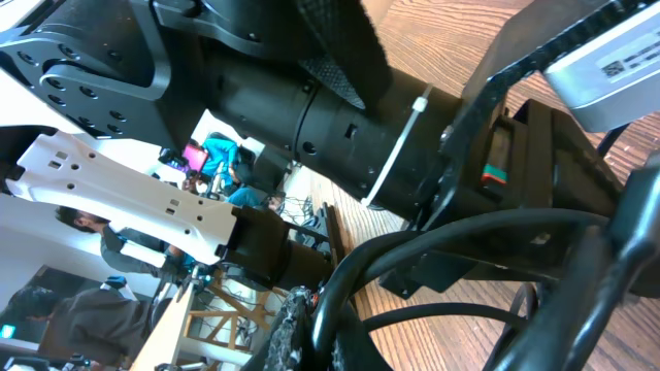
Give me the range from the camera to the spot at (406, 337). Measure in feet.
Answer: 1.0 feet.
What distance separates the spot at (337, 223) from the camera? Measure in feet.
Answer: 1.7 feet.
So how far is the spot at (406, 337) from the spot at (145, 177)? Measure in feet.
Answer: 1.0 feet.
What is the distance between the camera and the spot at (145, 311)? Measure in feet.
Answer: 7.8 feet.
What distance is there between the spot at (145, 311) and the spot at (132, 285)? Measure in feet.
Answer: 0.9 feet.
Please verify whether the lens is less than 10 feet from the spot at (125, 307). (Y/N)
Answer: Y.
